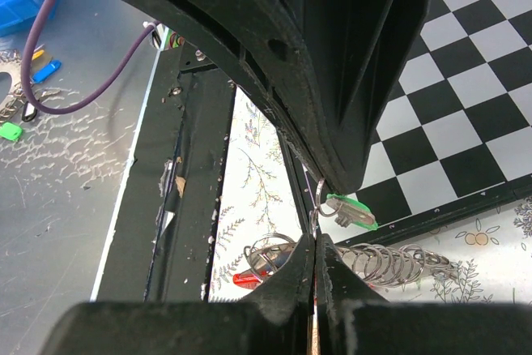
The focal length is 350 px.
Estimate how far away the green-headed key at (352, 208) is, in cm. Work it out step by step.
Actual size ≈ 1.3 cm
Endpoints: (349, 225), (354, 198)
Apparent size = √((354 − 349)² + (225 − 198)²) = 27 px
Depth = focal length × actual size ÷ apparent size = 350 × 1.3 ÷ 27 = 16.9 cm
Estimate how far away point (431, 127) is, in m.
0.291
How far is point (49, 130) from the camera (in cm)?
47.4
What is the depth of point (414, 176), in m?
0.279
